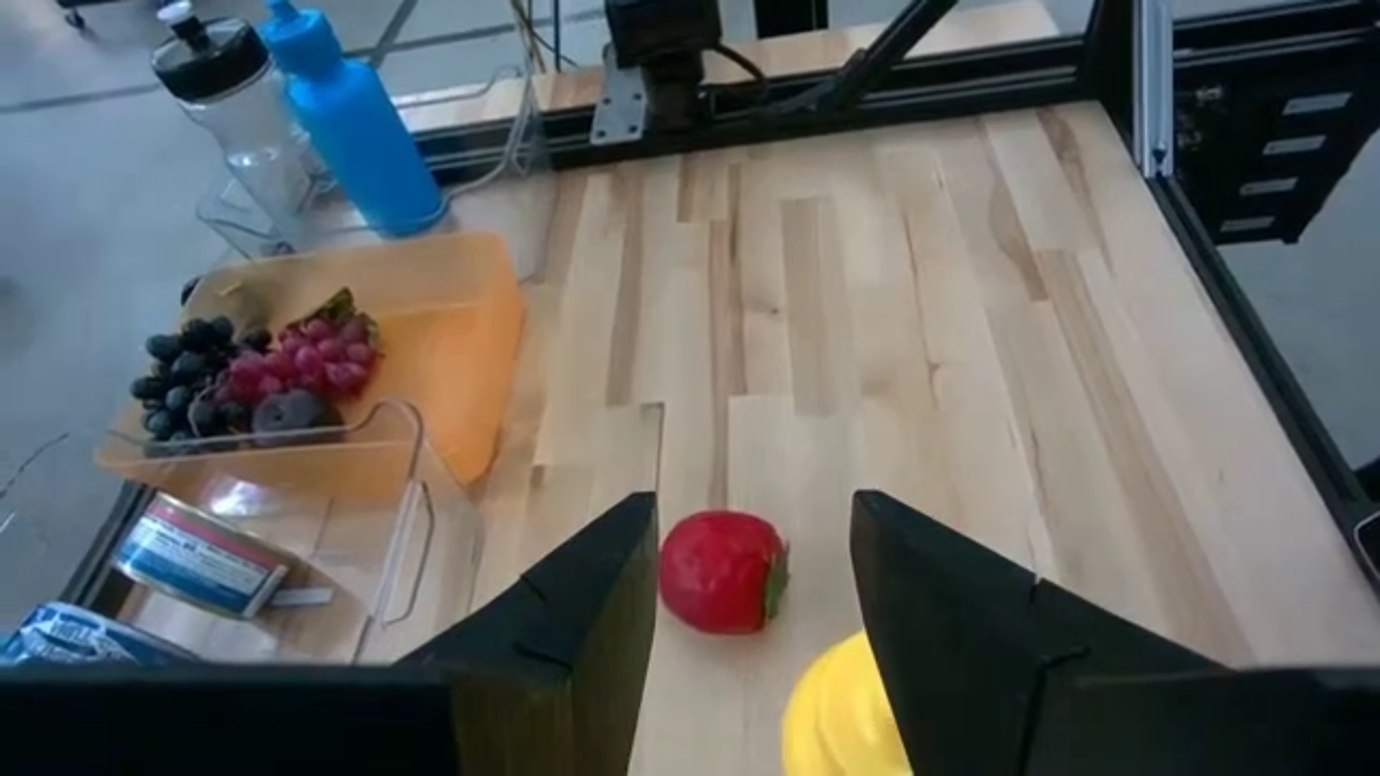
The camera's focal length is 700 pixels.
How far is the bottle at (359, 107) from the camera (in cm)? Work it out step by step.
True size ≈ 7.0 cm
Edge pixels: (309, 135), (387, 93)
Apparent size = √((387 − 309)² + (135 − 93)²) = 89 px
Depth = focal length × true size ÷ apparent size = 700 × 7.0 ÷ 89 = 55.1 cm
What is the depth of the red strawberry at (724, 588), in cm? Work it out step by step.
True size ≈ 6.0 cm
Edge pixels: (724, 511), (724, 632)
Apparent size = 632 − 511 = 121 px
Depth = focal length × true size ÷ apparent size = 700 × 6.0 ÷ 121 = 34.7 cm
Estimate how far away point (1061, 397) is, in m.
0.429
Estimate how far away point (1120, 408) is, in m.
0.418
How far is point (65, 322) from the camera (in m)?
2.105
